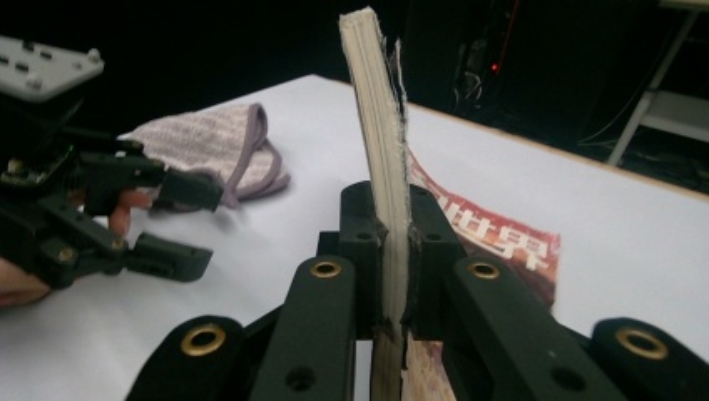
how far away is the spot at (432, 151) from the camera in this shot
The camera is 41.1 cm from the spot at (432, 151).

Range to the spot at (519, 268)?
Looks like 26.1 cm.

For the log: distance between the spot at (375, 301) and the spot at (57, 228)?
I'd say 17.2 cm.

